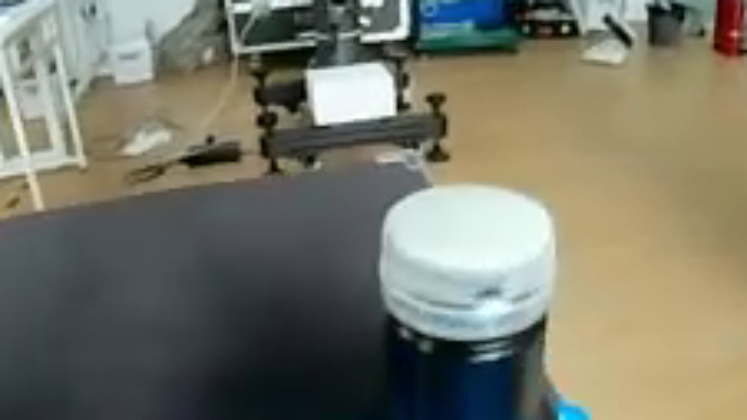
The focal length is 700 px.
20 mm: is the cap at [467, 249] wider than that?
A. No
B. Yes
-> B.
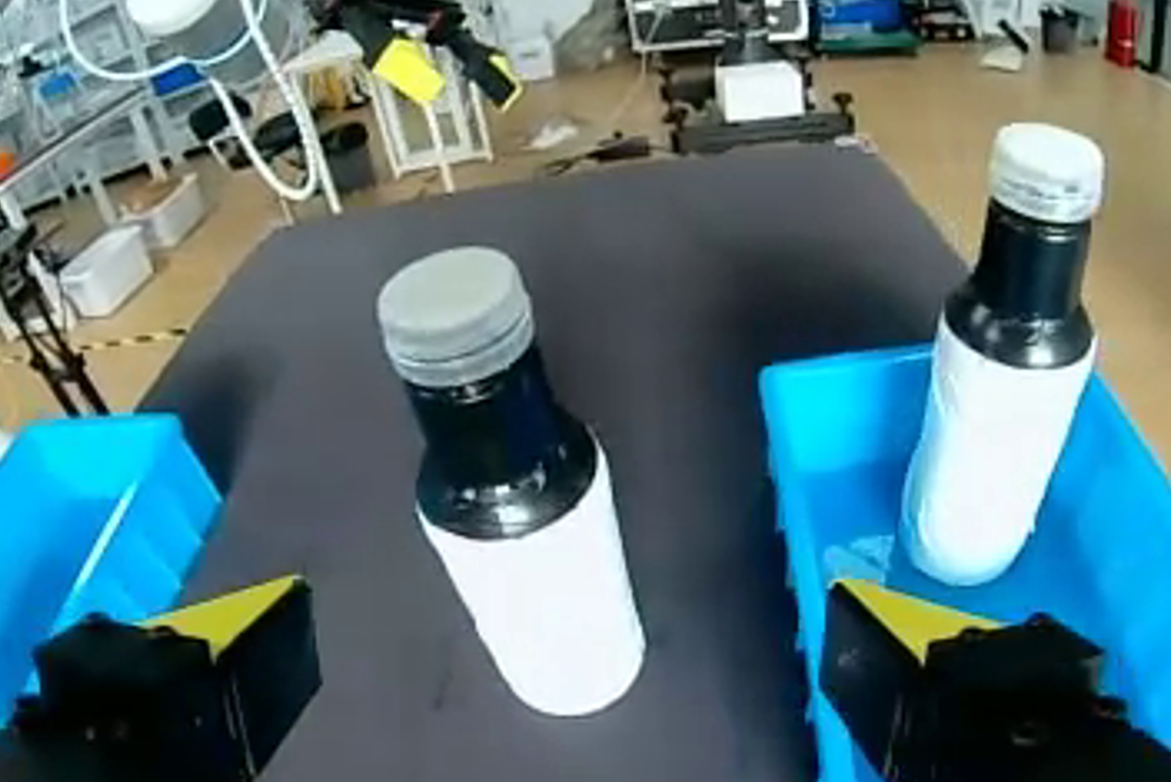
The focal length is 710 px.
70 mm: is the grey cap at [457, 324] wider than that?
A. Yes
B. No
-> B.
